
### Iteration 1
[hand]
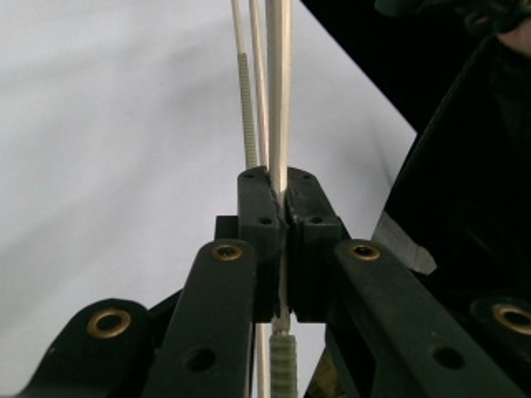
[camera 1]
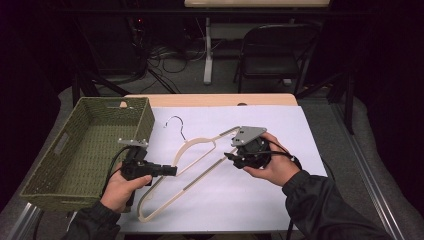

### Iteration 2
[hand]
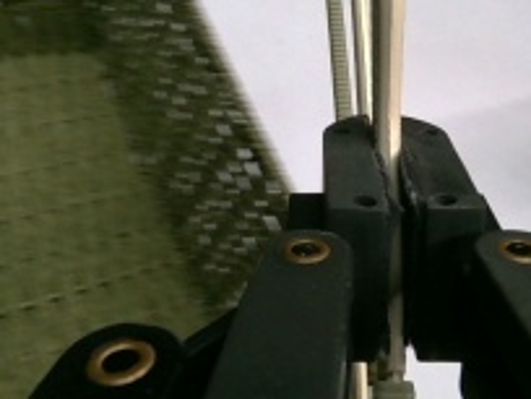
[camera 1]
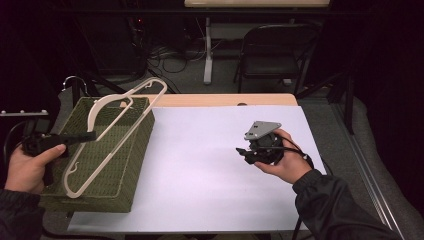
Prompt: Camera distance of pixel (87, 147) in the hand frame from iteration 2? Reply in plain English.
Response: The depth is 338 mm.

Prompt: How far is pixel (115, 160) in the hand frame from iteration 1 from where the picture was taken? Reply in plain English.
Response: Close to 225 mm.

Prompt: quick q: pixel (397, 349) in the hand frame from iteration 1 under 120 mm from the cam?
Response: yes

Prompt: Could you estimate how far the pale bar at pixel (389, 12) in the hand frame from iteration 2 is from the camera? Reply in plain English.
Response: I'd estimate 88 mm.

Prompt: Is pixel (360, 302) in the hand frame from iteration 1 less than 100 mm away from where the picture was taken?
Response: yes

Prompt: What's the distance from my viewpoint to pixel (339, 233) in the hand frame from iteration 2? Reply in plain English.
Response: 84 mm, roughly.

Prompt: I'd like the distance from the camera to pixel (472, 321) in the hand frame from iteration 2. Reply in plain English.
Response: The camera is 79 mm from pixel (472, 321) in the hand frame from iteration 2.

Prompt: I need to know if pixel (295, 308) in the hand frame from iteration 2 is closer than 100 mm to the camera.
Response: yes

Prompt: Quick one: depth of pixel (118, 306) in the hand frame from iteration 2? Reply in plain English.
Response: Close to 301 mm.

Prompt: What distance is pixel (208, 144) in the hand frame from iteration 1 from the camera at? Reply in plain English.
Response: Depth: 283 mm.

